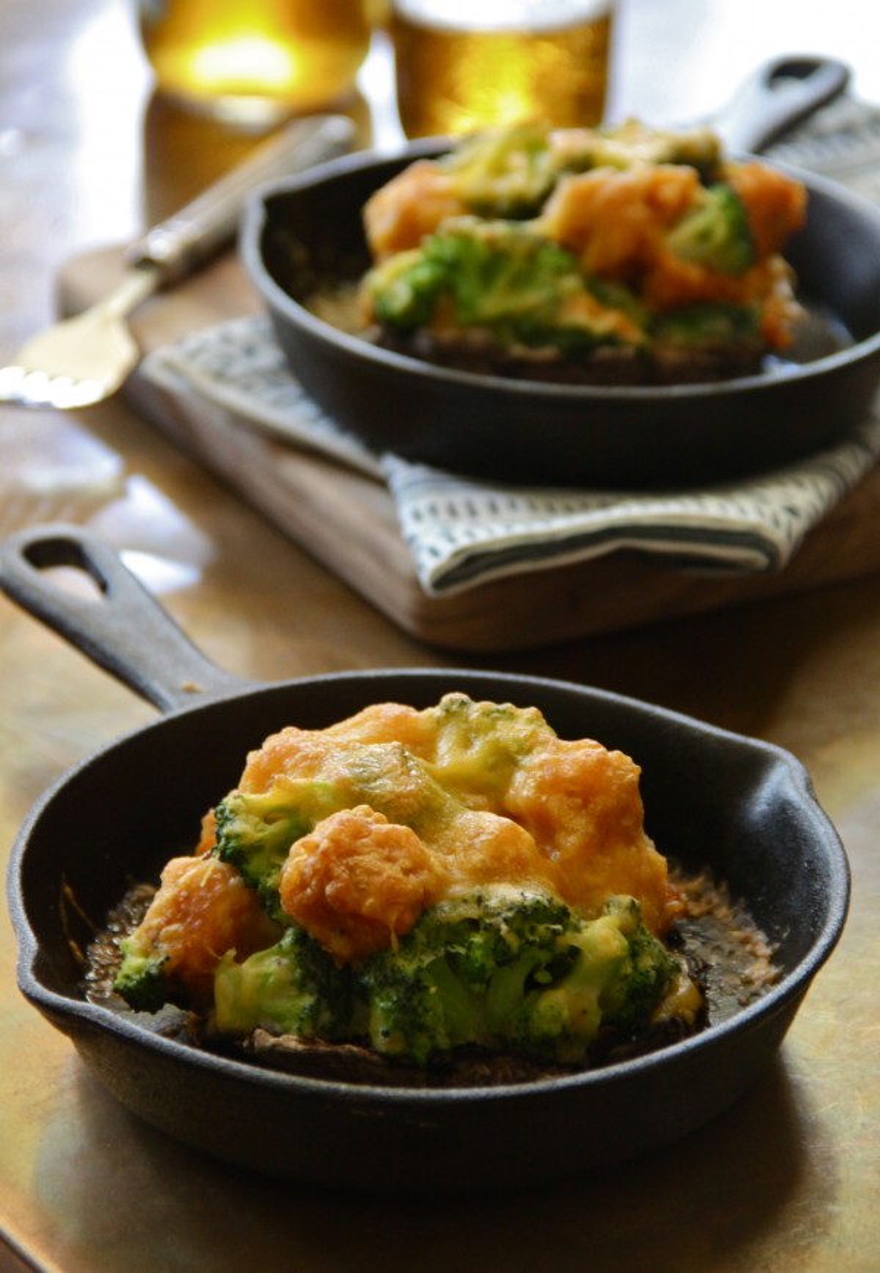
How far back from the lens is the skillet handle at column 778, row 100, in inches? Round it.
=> 35 in
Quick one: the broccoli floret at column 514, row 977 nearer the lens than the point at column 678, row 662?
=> Yep
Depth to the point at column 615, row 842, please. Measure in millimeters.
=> 499 mm
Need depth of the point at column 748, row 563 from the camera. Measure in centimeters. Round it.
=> 66 cm
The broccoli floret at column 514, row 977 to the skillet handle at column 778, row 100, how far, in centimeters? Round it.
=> 47 cm
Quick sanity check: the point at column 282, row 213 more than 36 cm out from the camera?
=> Yep
